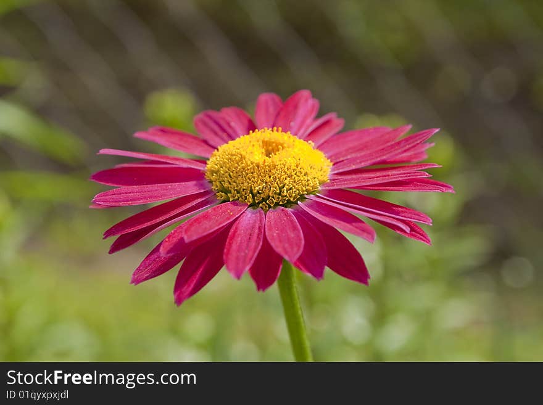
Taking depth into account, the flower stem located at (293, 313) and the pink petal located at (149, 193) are 36 mm apart.
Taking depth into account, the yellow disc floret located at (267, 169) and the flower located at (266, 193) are 5 mm apart.
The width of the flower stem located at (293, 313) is 3 mm.
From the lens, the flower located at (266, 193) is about 182 mm away.
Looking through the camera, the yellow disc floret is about 185 mm away.
